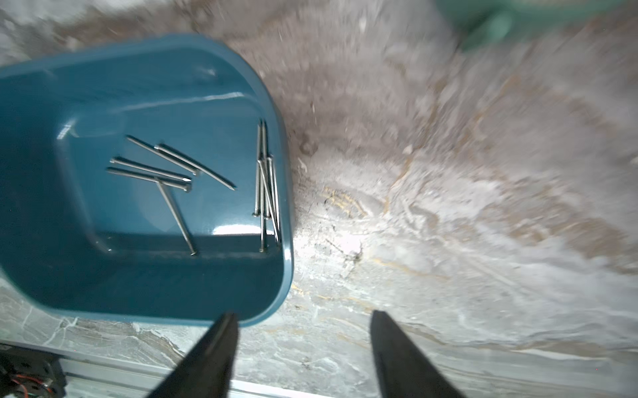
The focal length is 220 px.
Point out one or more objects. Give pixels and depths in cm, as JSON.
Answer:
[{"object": "storage box", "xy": [138, 275], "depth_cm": 21.5}, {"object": "nails", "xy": [163, 172], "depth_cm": 20.6}]

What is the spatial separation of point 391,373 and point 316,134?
145 millimetres

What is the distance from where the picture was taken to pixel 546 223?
0.542 ft

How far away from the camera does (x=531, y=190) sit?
161mm

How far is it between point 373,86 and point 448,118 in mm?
57

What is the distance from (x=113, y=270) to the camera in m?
0.23

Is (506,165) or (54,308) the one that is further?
(54,308)

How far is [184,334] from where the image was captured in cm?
25.5

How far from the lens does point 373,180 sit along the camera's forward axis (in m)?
0.18

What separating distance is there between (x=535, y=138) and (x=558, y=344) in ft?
0.54

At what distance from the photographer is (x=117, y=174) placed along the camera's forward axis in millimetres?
215

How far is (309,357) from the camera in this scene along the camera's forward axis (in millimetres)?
234

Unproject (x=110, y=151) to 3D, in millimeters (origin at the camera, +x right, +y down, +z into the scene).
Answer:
(-187, -40, 209)

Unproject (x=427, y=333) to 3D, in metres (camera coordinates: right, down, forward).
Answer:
(0.107, 0.116, 0.204)

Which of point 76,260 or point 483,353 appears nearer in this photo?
point 483,353

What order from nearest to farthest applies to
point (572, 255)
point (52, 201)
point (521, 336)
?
point (572, 255), point (521, 336), point (52, 201)

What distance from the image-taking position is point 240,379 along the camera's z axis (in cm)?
25.9

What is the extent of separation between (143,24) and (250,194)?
14.9 centimetres
